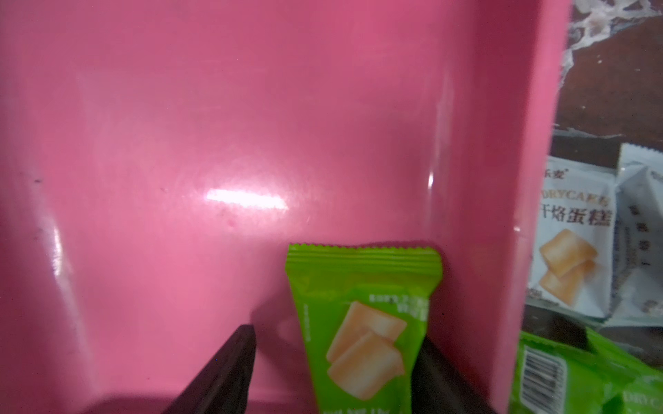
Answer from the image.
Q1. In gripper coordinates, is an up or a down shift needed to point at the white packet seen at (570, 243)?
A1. To aim directly at the white packet seen at (570, 243), the end effector must shift, in its own frame, up.

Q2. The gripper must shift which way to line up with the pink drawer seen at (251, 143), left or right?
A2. Relative to the end effector, the pink drawer seen at (251, 143) falls on the left.

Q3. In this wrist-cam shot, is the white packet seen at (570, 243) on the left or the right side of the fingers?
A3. Relative to the gripper, the white packet seen at (570, 243) is on the right.

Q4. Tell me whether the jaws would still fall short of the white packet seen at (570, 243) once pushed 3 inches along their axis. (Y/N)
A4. N.

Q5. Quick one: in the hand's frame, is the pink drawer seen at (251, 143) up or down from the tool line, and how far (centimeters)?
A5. The gripper's vertical error to the pink drawer seen at (251, 143), expressed in its own frame, is 6.9 centimeters up.

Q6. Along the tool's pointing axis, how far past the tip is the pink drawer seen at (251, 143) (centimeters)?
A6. The approach-axis offset between the TCP and the pink drawer seen at (251, 143) is 1.9 centimeters.

